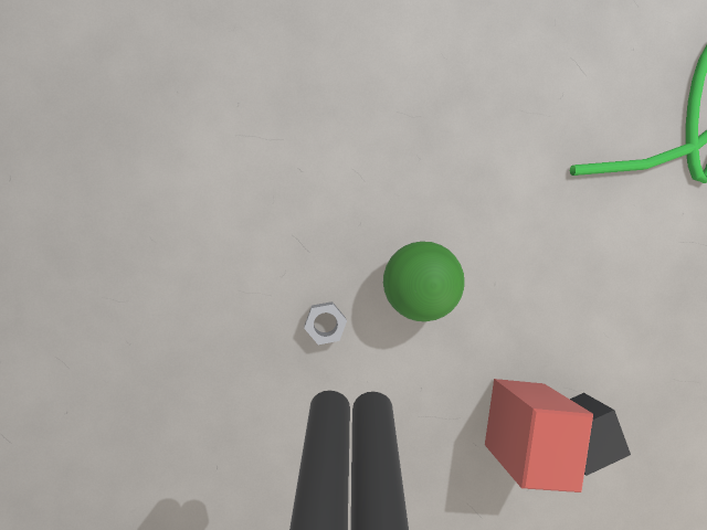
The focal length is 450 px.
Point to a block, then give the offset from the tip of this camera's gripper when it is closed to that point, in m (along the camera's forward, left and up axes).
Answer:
[538, 435], offset (0.079, -0.085, -0.036)

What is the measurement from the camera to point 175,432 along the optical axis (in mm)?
238

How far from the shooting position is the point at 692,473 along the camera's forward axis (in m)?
0.27

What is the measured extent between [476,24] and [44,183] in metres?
0.23

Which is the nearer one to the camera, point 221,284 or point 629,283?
point 221,284

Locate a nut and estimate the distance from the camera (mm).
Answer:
(325, 336), 233 mm

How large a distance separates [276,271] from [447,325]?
97 mm

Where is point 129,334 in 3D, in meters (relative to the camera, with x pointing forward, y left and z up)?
(0.232, 0.115, -0.035)

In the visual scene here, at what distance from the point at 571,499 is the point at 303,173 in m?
0.24

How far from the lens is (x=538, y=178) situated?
0.816 ft

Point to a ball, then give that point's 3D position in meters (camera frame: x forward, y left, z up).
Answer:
[423,281], at (0.206, -0.032, -0.007)

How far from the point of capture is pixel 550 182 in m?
0.25

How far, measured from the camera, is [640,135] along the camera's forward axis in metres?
0.25

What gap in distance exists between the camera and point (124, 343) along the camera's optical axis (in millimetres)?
232

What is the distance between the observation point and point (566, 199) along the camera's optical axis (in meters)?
0.25

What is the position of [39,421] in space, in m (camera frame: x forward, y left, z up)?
(0.231, 0.160, -0.079)

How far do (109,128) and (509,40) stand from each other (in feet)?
0.69

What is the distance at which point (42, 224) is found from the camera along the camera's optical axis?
0.23 meters
